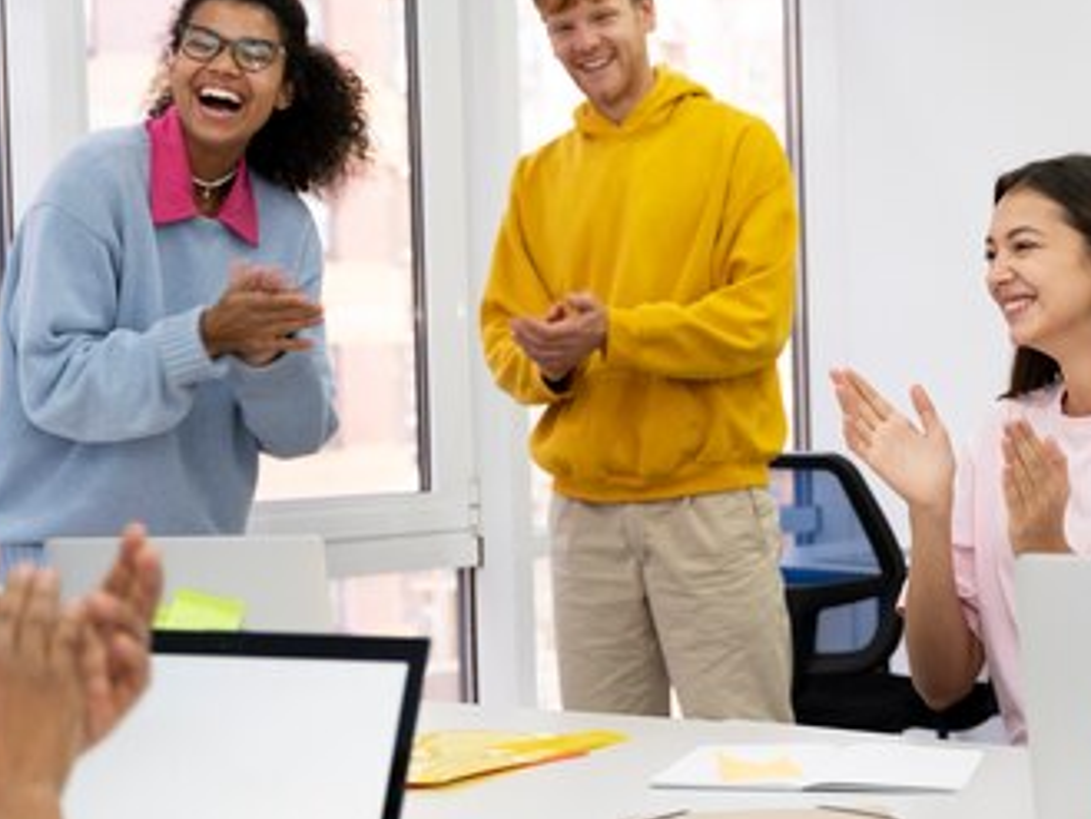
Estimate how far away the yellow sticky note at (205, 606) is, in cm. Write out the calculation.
Edges: (158, 608), (245, 610)
Actual size ≈ 9.2 cm
Size in pixels = √((245 − 158)² + (610 − 608)²) = 87 px
Focal length ≈ 2090 px
Distance = focal length × actual size ÷ size in pixels = 2090 × 9.2 ÷ 87 = 221.0 cm
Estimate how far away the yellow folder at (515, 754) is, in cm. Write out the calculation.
Edges: (414, 743), (621, 742)
Actual size ≈ 24.4 cm
Size in pixels = √((621 − 414)² + (743 − 742)²) = 207 px
Distance = focal length × actual size ÷ size in pixels = 2090 × 24.4 ÷ 207 = 246.4 cm
